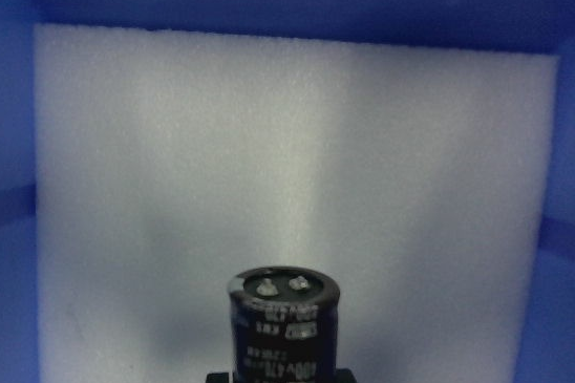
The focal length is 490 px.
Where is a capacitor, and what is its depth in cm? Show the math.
Position in the image: (282, 305)
Edges: (234, 369), (334, 369)
Span in the image = 334 - 234 = 100 px
True span ~ 2.6 cm
Distance from the camera = focal length * true span / span in the image = 490 * 2.6 / 100 = 12.7 cm
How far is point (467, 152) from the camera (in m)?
0.181
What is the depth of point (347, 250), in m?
0.185
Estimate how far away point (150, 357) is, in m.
0.199
